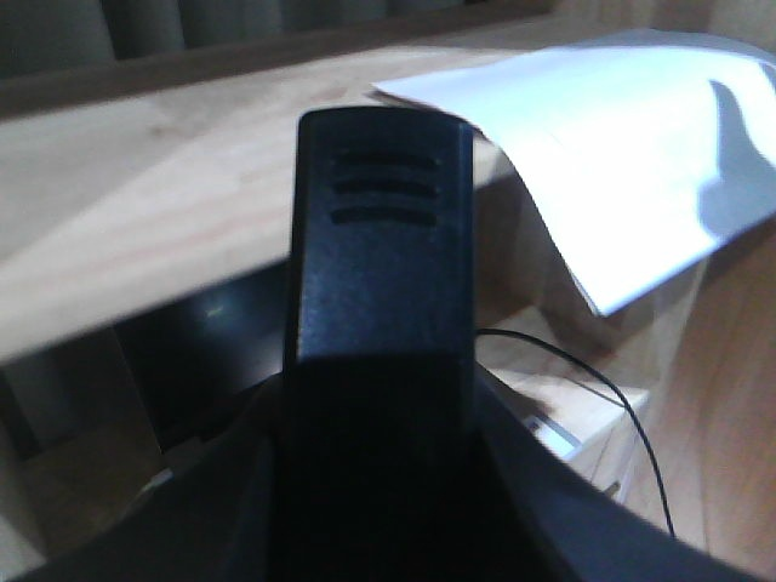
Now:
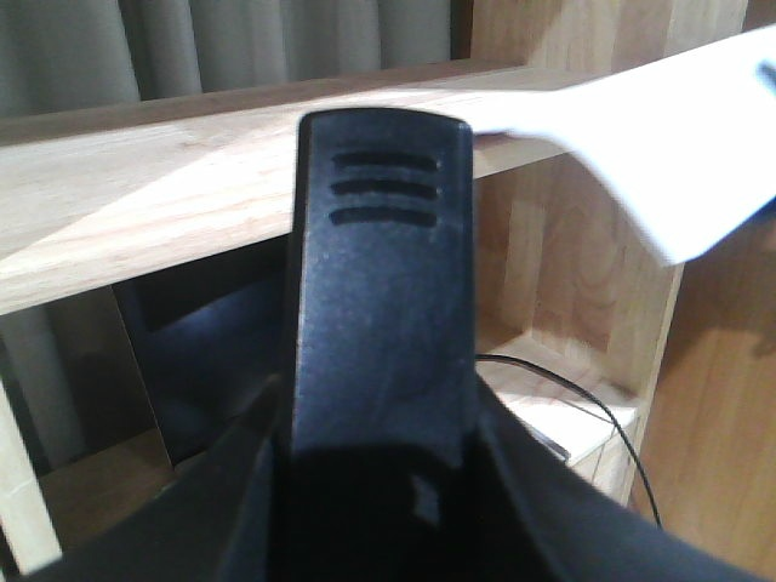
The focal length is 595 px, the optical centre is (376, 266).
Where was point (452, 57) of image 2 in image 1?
[468, 0]
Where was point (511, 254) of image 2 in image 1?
[522, 220]
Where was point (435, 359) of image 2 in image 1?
moved
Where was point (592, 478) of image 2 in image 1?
[598, 460]
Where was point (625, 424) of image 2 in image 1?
[635, 406]
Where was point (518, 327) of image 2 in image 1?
[527, 298]
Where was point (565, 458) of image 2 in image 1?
[573, 448]
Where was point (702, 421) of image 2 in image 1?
[714, 399]
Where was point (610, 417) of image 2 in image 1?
[621, 399]
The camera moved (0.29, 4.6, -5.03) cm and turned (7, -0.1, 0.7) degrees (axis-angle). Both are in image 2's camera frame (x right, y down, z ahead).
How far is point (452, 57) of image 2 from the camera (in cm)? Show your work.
Match in image 1: (468, 0)
Lens distortion: small
Corrected for the turn = (468, 0) rotated by (-7, 0.1, -0.7) degrees = (462, 82)
Parallax in y = 82 − 57 = 25 px
Pixels from centre = 82 − 266 = -184 px
Depth = (focal length × move down − pixels from centre × move ahead) / parallax = (595 × 4.6 − (-184) × (-5.03)) / 25 = (2737 − 925.52) / 25 = 1811.48 / 25 = 72.5 cm
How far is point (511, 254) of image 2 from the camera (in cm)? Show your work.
Match in image 1: (522, 220)
Lens distortion: small
Corrected for the turn = (522, 220) rotated by (-7, 0.1, -0.7) degrees = (523, 291)
Parallax in y = 291 − 254 = 37 px
Pixels from centre = 291 − 266 = 25 px
Depth = (focal length × move down − pixels from centre × move ahead) / parallax = (595 × 4.6 − 25 × (-5.03)) / 37 = (2737 − (-125.75)) / 37 = 2862.75 / 37 = 77.4 cm
